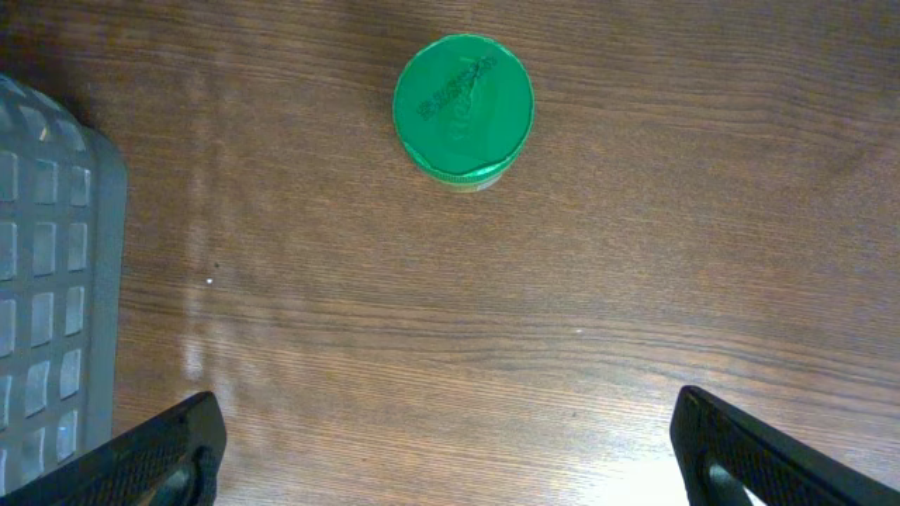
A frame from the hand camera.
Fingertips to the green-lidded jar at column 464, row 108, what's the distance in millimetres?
Approximately 153 mm.
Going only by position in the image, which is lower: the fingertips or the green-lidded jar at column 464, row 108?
The fingertips.
